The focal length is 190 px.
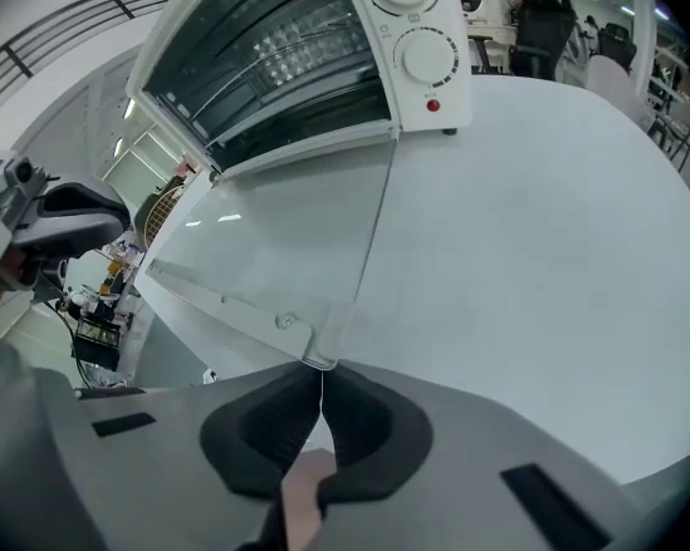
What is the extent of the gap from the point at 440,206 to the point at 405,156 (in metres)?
0.09

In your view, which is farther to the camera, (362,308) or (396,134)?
(396,134)

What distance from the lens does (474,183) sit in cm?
14.1

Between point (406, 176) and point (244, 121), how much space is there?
0.23 metres

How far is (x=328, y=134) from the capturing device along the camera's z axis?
0.20 metres

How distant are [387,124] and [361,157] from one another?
50 mm

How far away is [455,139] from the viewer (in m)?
0.17

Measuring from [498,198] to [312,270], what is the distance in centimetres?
17.0

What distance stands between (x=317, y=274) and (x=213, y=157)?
322 millimetres

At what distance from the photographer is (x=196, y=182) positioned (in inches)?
18.85

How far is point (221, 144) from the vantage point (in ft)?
0.85

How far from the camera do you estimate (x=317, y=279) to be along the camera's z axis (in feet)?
0.52

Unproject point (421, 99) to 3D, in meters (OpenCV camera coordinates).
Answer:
(0.075, -0.159, 0.129)

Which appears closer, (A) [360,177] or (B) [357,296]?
(B) [357,296]

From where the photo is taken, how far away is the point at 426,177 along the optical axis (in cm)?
16.2

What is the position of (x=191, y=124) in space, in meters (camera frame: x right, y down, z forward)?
(-0.262, -0.262, 0.209)

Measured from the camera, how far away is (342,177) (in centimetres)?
20.0

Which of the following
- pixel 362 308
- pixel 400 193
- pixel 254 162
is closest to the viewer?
pixel 362 308

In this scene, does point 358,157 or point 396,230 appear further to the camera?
point 358,157

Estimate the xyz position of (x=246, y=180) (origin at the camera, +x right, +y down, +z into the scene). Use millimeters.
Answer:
(-175, -173, 290)

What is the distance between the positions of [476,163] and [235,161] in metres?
0.38

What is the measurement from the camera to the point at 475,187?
0.457ft

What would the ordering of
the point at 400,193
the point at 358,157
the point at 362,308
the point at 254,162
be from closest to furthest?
1. the point at 362,308
2. the point at 400,193
3. the point at 358,157
4. the point at 254,162
